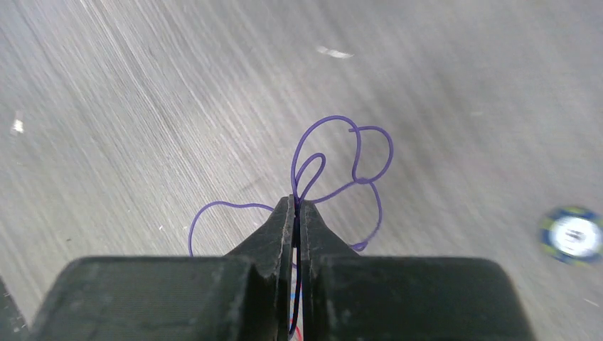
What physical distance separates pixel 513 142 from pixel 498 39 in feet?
0.242

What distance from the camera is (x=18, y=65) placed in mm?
277

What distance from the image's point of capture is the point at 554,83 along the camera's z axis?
21.1 centimetres

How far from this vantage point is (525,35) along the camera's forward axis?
212mm

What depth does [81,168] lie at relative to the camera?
0.895 ft

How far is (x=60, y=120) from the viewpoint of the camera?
27.3cm

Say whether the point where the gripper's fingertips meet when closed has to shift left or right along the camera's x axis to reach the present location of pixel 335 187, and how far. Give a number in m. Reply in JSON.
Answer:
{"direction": "right", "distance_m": 0.028}

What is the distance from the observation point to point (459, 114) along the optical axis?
0.222 m

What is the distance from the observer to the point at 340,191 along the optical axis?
23.9cm

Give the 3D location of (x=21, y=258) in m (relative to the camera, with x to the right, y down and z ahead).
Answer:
(-0.267, 0.083, 0.288)

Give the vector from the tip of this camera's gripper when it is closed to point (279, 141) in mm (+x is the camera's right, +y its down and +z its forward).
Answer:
(-15, -40, 94)

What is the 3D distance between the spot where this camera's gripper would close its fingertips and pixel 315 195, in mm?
93

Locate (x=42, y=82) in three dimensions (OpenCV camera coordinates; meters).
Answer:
(-0.235, -0.081, 0.274)

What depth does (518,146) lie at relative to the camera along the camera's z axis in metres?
0.217

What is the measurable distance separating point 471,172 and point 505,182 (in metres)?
0.024

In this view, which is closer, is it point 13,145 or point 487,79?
point 487,79

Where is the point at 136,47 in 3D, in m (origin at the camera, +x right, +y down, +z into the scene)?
(-0.142, -0.105, 0.258)

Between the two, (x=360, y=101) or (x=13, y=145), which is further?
(x=13, y=145)

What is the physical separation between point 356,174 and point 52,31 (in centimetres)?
29.4

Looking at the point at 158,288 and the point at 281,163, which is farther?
the point at 281,163

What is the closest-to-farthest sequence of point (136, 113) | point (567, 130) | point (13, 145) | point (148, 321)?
point (148, 321) → point (567, 130) → point (136, 113) → point (13, 145)

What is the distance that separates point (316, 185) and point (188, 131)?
116 millimetres

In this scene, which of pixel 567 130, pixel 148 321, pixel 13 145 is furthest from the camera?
pixel 13 145

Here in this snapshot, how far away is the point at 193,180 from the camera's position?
257 mm

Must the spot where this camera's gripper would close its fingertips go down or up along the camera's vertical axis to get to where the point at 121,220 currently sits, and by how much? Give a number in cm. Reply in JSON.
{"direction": "down", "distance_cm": 2.7}

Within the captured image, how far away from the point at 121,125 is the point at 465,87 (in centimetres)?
27.8

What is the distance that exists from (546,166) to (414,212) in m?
0.096
